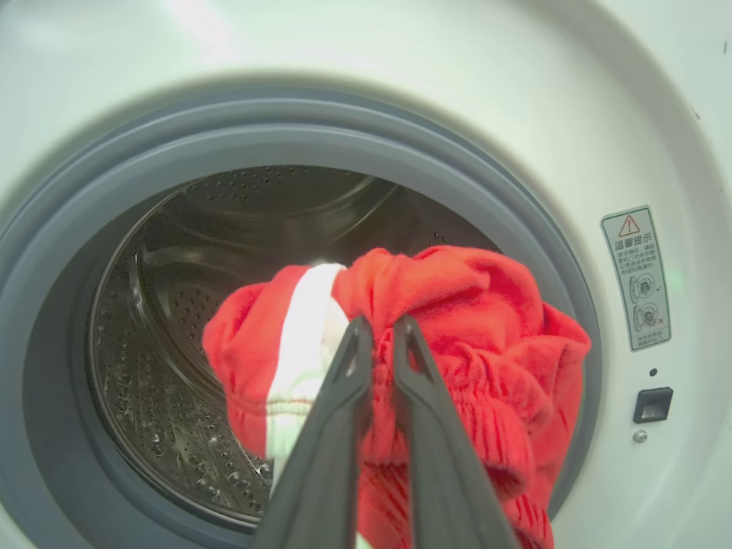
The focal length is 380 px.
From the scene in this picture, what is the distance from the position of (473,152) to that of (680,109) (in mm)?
90

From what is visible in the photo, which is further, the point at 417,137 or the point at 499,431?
the point at 417,137

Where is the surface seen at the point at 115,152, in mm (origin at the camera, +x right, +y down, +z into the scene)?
(-99, -48, 149)

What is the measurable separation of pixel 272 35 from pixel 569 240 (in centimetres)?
16.1

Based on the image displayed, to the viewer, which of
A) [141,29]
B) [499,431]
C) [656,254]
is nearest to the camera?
[499,431]

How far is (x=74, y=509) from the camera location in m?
0.211

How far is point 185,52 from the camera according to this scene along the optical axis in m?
0.140

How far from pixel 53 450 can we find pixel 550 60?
0.315 m

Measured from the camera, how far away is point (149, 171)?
0.151 metres

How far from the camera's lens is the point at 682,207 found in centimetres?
17.6

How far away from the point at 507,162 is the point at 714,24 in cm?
9.9

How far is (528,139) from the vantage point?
163mm

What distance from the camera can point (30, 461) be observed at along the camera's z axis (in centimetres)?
19.1

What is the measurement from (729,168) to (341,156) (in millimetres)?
176

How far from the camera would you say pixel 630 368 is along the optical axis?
0.683 ft

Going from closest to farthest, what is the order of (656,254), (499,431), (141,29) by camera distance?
(499,431), (141,29), (656,254)

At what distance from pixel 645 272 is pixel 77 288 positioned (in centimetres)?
29.5

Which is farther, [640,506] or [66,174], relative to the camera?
[640,506]

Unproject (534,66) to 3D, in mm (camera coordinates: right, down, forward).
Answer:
(71, -87, 151)

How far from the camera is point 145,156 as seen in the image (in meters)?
0.149

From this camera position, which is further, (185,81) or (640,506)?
(640,506)

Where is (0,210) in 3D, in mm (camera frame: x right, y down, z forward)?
(-151, -27, 154)

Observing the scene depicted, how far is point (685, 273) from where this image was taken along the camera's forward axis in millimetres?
190
